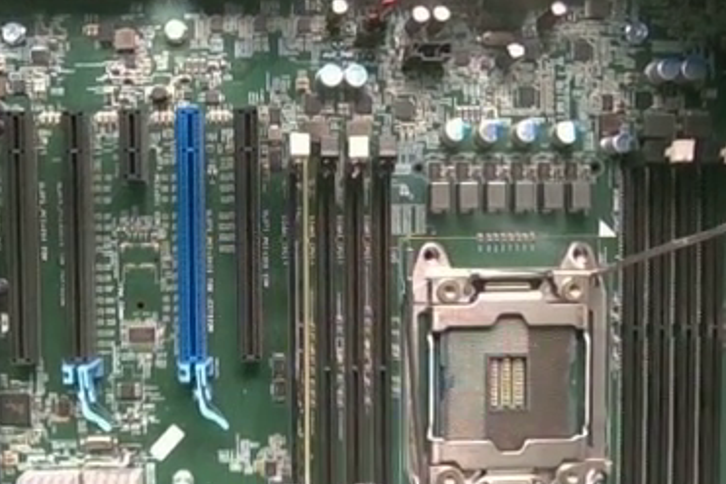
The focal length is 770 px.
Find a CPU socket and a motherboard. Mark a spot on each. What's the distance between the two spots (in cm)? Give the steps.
CPU socket: pixel (507, 351), depth: about 28.8 cm
Motherboard: pixel (312, 238), depth: about 28.5 cm
Offset across the image: about 8.5 cm
Depth offset = 28.8 - 28.5 = 0.3 cm
Distance = sqrt(offset across the image^2 + depth offset^2) = sqrt(8.5^2 + 0.3^2) = 8.5 cm
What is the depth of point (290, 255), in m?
0.287
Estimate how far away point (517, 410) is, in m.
0.289
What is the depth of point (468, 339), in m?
0.287
